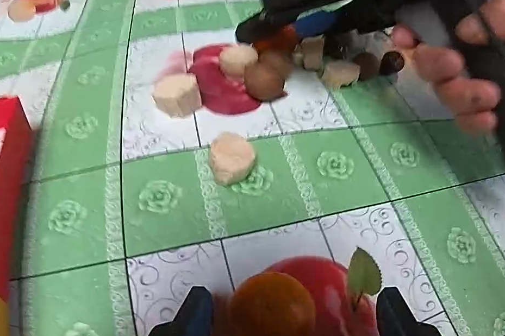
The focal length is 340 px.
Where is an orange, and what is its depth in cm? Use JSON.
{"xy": [272, 312], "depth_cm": 11.7}
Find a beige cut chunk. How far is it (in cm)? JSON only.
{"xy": [230, 158], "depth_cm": 16.3}
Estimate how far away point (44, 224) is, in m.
0.137
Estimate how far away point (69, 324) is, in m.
0.116
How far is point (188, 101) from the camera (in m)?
0.185
